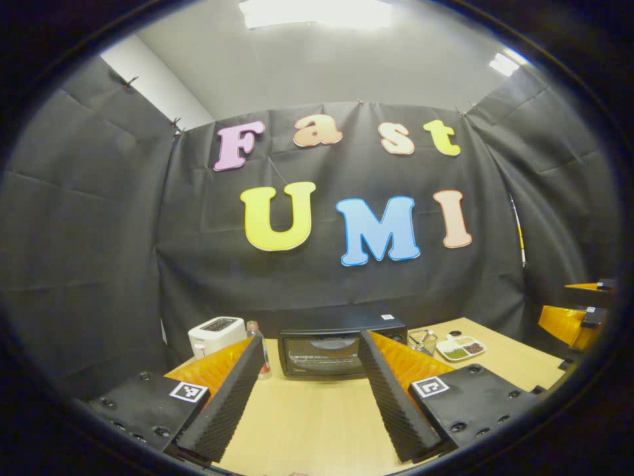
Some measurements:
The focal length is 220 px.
What's the distance from my viewpoint to pixel (x=332, y=345), in inches? Answer in a sentence.

In camera coordinates, pixel (x=332, y=345) has a depth of 19 inches.

How long would a straight line from pixel (x=452, y=299) to pixel (x=292, y=211) be, in inches? Answer in a sentence.

The distance separating pixel (x=452, y=299) and pixel (x=292, y=211) is roughly 36 inches.

Measure pixel (x=337, y=139) to pixel (x=415, y=326), straight line. Measure in inches. Answer in a sentence.

The 3D distance between pixel (x=337, y=139) and pixel (x=415, y=326) comes to 45 inches.

Pixel (x=415, y=326) is how far from the camera, in inches? Answer in a sentence.

Seen from the camera, pixel (x=415, y=326) lies at a depth of 33 inches.

How far does pixel (x=292, y=211) lie from the point of view of this shot, in inches? Answer in a sentence.

The camera sees pixel (x=292, y=211) at a depth of 38 inches.

depth of pixel (x=337, y=139) relative to pixel (x=452, y=299), how much more
Measure in inches. Answer in a sentence.

Behind pixel (x=452, y=299), at a greater camera distance, sits pixel (x=337, y=139), by 8 inches.

Pixel (x=260, y=283) from pixel (x=332, y=345), distance, in inches? Answer in a sentence.

Measured point to point, pixel (x=260, y=283) and pixel (x=332, y=345) are 20 inches apart.

